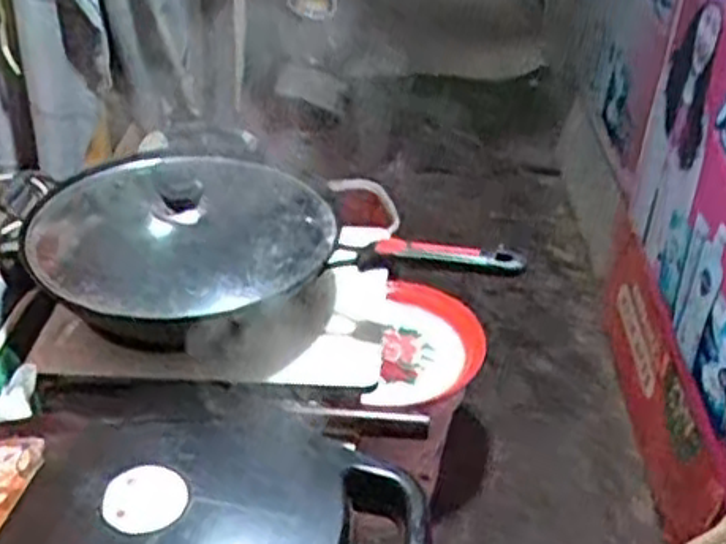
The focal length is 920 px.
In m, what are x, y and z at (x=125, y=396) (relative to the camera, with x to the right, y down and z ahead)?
(-0.229, 0.120, 0.901)

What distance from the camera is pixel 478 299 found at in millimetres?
2148

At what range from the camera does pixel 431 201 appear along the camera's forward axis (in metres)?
2.779

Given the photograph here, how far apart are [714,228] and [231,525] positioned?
1.169 m

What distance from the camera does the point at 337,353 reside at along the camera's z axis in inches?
36.19

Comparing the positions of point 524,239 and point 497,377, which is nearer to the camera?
point 497,377

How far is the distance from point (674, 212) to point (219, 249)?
1.181 meters

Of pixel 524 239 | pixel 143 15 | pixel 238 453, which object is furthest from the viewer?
pixel 524 239

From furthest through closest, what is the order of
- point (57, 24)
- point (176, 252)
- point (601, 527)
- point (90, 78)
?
point (601, 527), point (90, 78), point (57, 24), point (176, 252)

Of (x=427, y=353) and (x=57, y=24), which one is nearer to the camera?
(x=57, y=24)

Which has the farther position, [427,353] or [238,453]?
[427,353]

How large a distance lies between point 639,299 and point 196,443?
4.505ft

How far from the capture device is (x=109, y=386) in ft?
2.972

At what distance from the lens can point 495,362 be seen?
1.999 m

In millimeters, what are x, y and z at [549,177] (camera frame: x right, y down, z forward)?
(530, -267, 2583)

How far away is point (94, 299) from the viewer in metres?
0.851

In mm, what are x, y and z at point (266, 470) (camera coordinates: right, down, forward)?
(-75, 155, 722)

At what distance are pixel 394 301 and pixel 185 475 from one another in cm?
91.5

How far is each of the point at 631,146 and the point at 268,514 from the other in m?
1.666

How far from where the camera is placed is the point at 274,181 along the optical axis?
0.995 m

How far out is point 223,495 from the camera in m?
0.694

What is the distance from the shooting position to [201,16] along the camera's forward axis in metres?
2.154

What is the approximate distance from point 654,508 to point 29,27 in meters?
1.312
